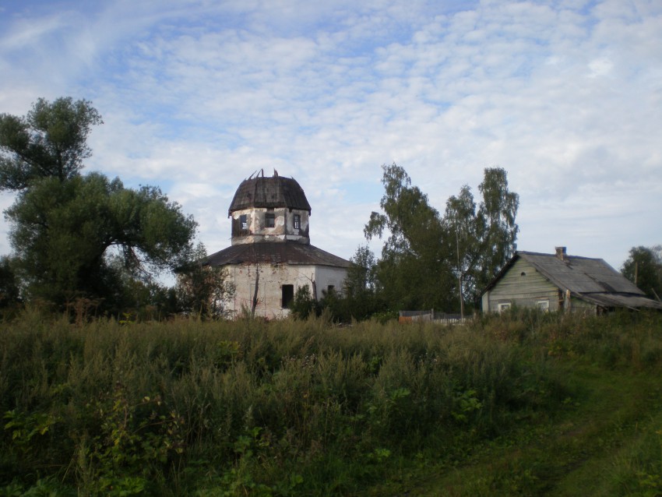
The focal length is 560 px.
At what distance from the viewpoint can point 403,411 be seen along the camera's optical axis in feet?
25.6

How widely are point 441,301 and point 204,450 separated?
3257cm

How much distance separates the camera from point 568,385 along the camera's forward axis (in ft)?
37.9

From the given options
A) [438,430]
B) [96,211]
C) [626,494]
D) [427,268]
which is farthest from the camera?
[427,268]

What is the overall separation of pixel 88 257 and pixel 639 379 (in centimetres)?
1920

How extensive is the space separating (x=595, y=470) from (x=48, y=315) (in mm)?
10103

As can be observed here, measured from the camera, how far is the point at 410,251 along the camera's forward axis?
41375 millimetres

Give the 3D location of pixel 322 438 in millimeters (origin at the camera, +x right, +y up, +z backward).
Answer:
(-111, -2344, -6883)

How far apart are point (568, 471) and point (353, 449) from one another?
2548 millimetres

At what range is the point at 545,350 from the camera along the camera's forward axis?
625 inches

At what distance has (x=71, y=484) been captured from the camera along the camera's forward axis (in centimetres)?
563

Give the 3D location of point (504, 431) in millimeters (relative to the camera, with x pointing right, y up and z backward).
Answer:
(2664, -2808, -8562)

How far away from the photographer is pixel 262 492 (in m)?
5.61

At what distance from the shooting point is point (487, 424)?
8461 mm

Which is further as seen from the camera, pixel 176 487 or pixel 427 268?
pixel 427 268

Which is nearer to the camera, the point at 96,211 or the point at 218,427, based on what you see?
the point at 218,427

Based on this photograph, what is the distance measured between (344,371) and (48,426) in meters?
3.92

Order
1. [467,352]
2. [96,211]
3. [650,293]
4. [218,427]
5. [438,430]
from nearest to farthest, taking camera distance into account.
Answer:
[218,427] → [438,430] → [467,352] → [96,211] → [650,293]

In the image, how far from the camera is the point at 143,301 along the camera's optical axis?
22734 mm

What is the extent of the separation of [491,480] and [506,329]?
39.9ft

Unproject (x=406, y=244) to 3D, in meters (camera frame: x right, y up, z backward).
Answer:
(6.01, 0.28, -44.06)

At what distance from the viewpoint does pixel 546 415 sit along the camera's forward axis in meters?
9.52

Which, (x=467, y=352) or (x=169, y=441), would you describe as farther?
(x=467, y=352)
